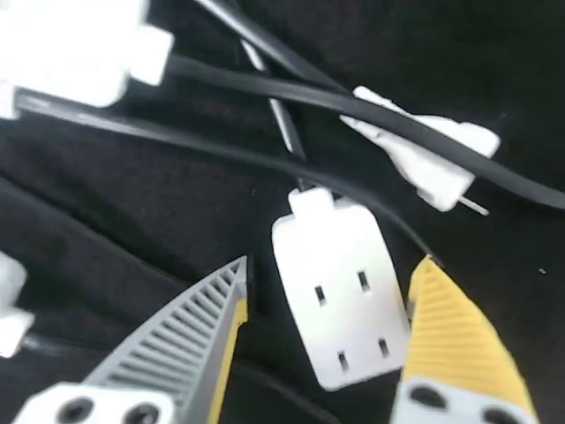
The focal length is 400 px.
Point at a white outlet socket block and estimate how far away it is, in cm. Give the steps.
Pixel: (338, 276)
Endpoints: (310, 190), (370, 377)
Apparent size = √((370 − 310)² + (377 − 190)²) = 196 px
Physical size ≈ 5.6 cm
Depth = focal length × physical size / apparent size = 400 × 5.6 / 196 = 11.4 cm
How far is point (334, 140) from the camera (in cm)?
11.0
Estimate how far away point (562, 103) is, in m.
0.112
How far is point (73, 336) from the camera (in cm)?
12.1
